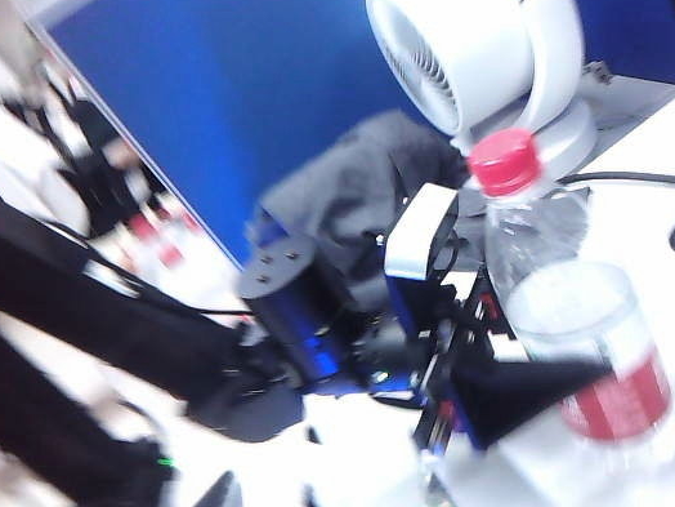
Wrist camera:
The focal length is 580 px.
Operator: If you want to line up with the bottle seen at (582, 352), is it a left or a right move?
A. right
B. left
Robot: A.
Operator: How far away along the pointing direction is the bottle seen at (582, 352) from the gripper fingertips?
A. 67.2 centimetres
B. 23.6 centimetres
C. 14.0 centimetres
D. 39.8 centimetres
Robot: C.
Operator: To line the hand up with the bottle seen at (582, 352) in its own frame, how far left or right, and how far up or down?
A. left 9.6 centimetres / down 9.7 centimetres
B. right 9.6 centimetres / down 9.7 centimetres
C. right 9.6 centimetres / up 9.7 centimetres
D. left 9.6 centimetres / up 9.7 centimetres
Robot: B.
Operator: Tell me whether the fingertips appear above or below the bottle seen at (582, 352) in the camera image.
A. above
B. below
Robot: B.
